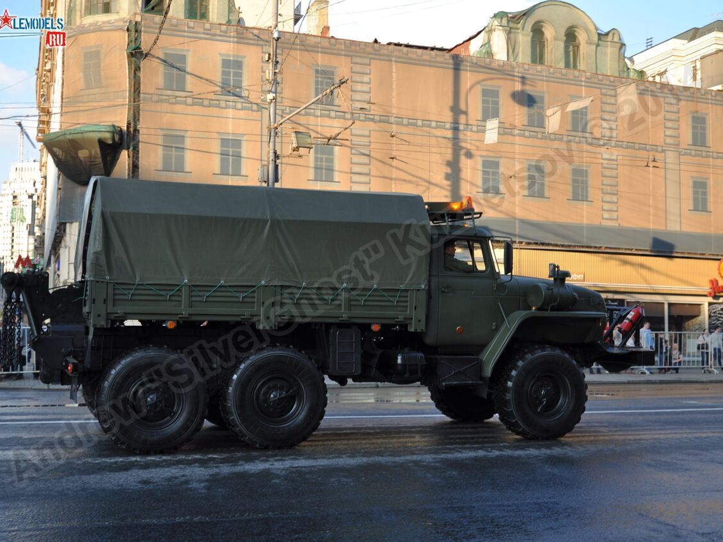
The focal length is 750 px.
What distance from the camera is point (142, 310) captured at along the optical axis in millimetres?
8327

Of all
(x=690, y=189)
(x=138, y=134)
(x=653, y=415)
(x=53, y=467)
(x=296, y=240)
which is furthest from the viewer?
(x=690, y=189)

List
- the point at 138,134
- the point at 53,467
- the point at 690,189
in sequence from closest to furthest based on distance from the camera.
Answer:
the point at 53,467 → the point at 138,134 → the point at 690,189

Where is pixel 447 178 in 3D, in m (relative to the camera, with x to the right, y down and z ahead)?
(3.69, -4.01, 32.33)

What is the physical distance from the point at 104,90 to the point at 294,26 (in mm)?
11381

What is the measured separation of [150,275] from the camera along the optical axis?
27.5ft

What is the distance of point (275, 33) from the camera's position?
71.6 feet

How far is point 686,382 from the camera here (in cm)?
2301

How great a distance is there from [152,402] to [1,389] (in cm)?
1151

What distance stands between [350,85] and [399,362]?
78.8 ft

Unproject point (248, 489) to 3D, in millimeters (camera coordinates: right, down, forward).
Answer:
(-1001, 1937, 6625)

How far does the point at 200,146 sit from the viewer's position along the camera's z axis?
29.8 m

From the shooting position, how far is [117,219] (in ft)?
27.4

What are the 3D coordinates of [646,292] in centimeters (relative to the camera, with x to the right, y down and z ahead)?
(1318, 99, 3461)

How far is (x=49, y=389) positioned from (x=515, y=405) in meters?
13.0

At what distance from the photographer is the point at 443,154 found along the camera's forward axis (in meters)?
32.4

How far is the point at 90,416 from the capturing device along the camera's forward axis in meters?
11.6

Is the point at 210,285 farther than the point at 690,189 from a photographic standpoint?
No

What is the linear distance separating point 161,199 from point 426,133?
24784 mm

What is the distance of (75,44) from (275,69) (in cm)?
1285

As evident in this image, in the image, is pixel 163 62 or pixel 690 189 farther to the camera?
pixel 690 189

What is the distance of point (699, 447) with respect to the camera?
363 inches

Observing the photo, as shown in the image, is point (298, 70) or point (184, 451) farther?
point (298, 70)
